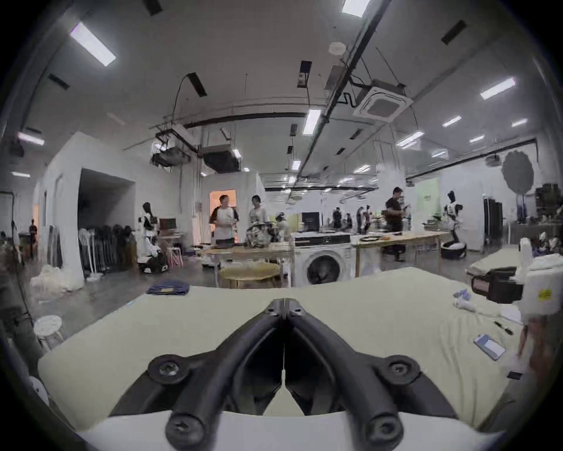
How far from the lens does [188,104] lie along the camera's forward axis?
429.4 centimetres

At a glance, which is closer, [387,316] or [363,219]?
[387,316]

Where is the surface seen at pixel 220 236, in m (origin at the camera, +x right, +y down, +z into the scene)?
(-1.294, 0.219, 3.370)

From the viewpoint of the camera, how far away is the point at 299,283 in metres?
1.594

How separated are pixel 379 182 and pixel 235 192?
20.096ft

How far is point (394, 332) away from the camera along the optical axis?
0.459 meters

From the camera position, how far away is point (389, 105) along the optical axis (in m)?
2.346

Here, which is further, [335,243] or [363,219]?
[363,219]

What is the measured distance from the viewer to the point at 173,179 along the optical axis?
17.448 feet

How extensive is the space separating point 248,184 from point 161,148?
360.7 centimetres

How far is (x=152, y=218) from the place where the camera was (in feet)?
9.739

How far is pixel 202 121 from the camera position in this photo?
136.94 inches

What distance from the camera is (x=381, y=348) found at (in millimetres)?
400

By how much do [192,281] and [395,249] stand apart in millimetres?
4788

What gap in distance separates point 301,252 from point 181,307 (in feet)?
3.720

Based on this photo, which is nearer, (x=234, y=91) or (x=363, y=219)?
(x=234, y=91)

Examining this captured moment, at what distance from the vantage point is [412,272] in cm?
100.0

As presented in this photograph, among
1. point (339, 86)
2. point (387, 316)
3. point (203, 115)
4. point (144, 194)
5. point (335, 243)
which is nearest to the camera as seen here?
point (387, 316)

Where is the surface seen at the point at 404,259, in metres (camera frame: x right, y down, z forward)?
(3.029, 0.827, 3.346)

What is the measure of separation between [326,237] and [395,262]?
3018mm

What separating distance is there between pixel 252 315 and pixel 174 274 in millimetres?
3282

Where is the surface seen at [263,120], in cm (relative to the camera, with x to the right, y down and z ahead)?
(-77.3, -438.1, 605.4)

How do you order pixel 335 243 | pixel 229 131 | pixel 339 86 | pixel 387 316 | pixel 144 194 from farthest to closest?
pixel 229 131 → pixel 144 194 → pixel 339 86 → pixel 335 243 → pixel 387 316
